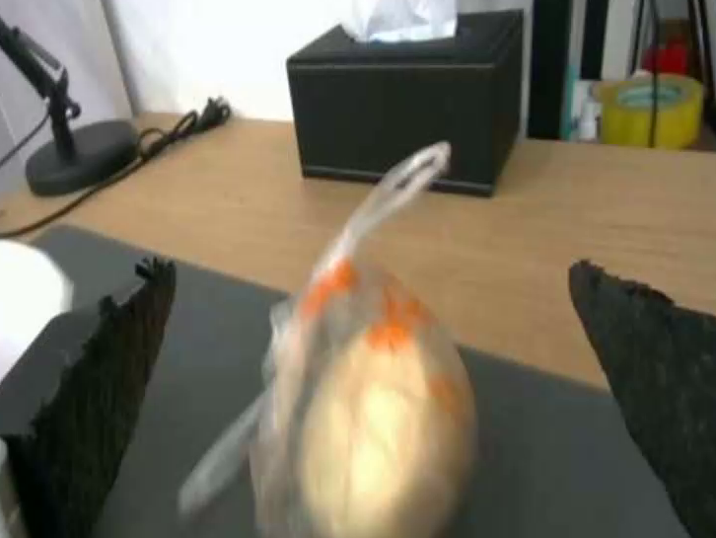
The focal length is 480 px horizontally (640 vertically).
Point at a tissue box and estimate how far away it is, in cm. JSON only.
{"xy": [409, 103], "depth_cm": 42.7}
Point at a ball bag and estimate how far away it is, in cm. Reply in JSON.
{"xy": [368, 445], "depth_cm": 19.5}
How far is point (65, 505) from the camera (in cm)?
8.1
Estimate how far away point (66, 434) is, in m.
0.082
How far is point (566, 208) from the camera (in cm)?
40.1
